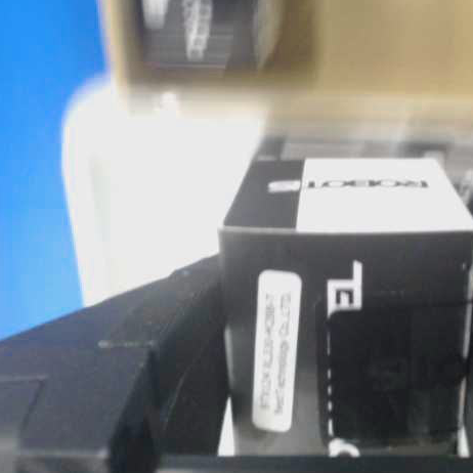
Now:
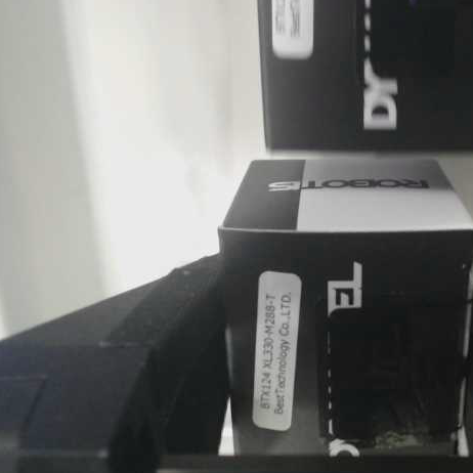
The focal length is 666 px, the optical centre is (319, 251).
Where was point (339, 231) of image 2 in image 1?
moved
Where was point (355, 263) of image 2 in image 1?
moved
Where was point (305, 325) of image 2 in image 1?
moved
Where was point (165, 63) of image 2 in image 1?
[203, 221]
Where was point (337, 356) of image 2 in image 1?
moved
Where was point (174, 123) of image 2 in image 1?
[206, 250]
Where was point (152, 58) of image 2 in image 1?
[196, 218]
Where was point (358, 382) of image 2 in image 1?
moved
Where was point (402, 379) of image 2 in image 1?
moved
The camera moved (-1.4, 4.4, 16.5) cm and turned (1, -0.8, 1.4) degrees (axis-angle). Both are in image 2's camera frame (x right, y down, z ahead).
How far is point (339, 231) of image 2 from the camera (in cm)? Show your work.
In image 1: it moved, so can't triangulate
Depth ≈ 12.0 cm
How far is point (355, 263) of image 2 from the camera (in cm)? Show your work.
In image 1: it moved, so can't triangulate
Depth ≈ 12.2 cm
